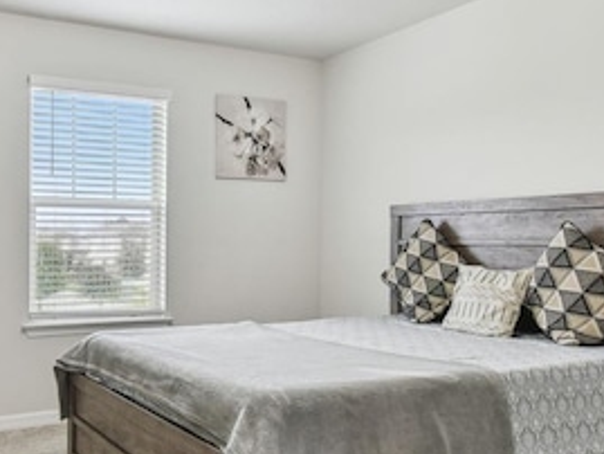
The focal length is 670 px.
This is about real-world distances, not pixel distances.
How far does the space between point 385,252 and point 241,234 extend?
0.94 m

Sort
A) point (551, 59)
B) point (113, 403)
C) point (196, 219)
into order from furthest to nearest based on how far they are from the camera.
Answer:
1. point (196, 219)
2. point (551, 59)
3. point (113, 403)

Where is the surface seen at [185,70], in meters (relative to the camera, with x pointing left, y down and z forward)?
(0.78, -1.02, 4.34)

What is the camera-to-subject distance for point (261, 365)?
88.8 inches

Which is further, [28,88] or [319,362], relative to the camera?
[28,88]

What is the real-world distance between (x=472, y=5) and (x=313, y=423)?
9.63 feet

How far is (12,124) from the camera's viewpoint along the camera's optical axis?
11.9ft

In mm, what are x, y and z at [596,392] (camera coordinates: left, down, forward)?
(-1011, 593, 2653)

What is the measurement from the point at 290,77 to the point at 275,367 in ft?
10.0

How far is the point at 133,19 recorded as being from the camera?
3.88 m

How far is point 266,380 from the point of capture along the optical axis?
1969 millimetres

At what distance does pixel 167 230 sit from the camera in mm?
4232

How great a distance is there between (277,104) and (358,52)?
629 millimetres

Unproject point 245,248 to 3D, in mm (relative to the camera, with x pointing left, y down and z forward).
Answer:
(406, 148, 4613)

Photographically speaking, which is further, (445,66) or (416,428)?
(445,66)

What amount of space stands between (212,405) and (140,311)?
7.70ft

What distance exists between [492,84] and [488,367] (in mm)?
1968

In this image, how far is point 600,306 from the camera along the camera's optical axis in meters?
3.09

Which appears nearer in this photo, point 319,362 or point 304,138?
point 319,362

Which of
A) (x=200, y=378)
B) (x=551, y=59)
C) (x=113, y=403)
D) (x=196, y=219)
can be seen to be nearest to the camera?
(x=200, y=378)

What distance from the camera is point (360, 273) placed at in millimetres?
4653

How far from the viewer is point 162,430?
7.06 ft

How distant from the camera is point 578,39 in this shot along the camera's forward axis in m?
3.54
